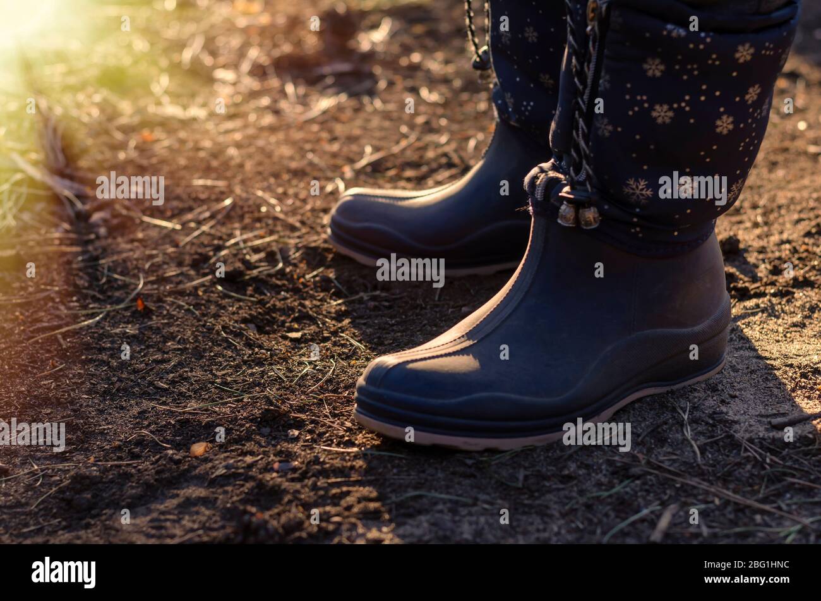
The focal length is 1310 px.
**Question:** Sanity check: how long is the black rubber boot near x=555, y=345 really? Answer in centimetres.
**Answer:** 27.5

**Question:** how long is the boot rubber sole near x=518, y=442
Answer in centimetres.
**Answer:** 25.0

